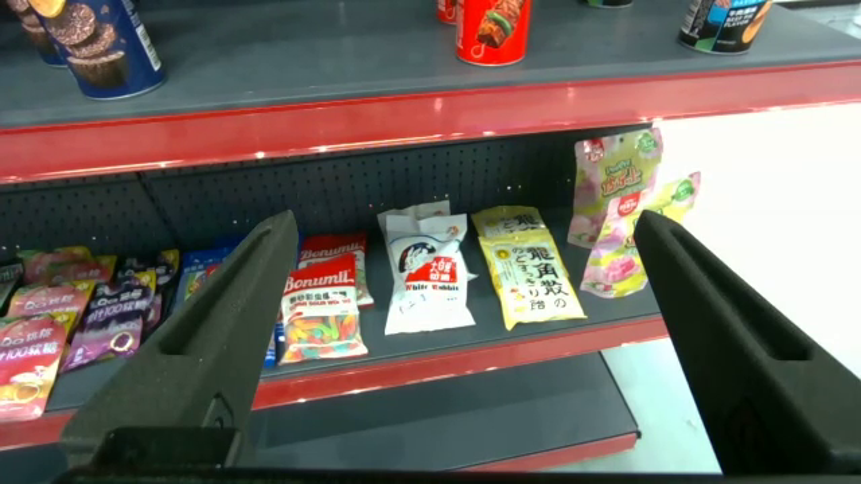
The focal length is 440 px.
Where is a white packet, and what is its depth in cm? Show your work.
Location: (423, 241)
Opposite edges: (393, 274), (467, 273)
Size in pixels = sqrt((467 - 393)^2 + (274 - 273)^2) = 74 px
True size ≈ 12.6 cm
Depth = focal length * true size / size in pixels = 440 * 12.6 / 74 = 74.9 cm
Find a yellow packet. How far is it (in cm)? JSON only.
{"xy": [536, 293], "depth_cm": 74.9}
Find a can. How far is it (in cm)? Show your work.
Location: (491, 19)
Opposite edges: (458, 32), (528, 32)
Size in pixels = 528 - 458 = 70 px
True size ≈ 6.2 cm
Depth = focal length * true size / size in pixels = 440 * 6.2 / 70 = 39.0 cm
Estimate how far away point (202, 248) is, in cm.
85.4
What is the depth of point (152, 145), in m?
0.351
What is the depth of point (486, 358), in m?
0.701
